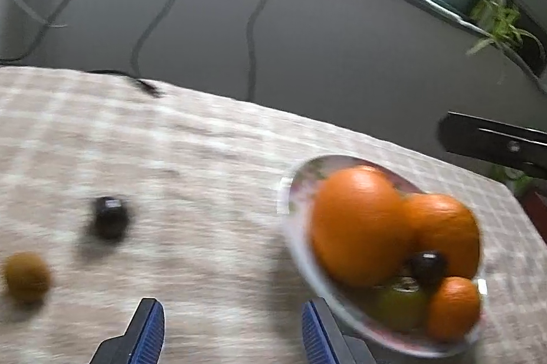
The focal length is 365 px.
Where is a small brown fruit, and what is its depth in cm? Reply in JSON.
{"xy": [26, 277], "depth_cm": 15.1}
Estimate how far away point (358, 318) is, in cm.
18.5
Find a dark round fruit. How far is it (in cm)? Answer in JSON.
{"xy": [111, 218], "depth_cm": 19.9}
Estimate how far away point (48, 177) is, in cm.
21.9
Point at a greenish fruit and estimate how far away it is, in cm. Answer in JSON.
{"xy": [401, 304], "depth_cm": 18.3}
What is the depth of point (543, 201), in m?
0.716
